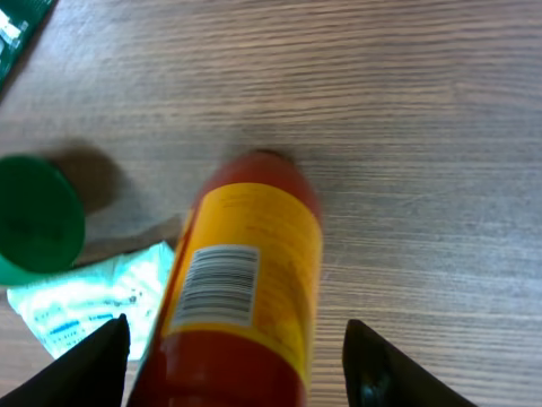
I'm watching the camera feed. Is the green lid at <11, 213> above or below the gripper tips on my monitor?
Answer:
above
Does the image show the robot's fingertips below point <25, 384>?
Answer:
no
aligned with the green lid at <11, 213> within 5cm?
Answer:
no
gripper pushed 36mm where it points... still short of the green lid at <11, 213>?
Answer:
yes
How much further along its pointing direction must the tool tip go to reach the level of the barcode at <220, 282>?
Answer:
1.5cm
